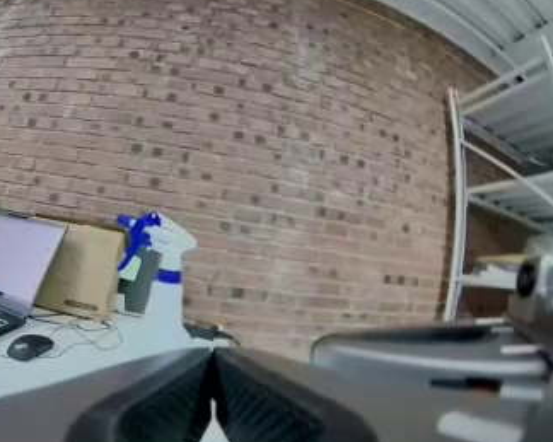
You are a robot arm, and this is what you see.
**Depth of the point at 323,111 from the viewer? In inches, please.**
About 41.8 inches.

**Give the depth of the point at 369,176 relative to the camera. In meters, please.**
About 1.117 meters.

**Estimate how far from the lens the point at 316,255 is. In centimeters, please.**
About 101.4 centimeters.

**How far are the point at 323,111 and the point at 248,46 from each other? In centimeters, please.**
About 41.7 centimeters.

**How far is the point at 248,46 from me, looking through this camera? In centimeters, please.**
About 97.2 centimeters.

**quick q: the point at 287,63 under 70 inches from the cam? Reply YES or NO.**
YES.

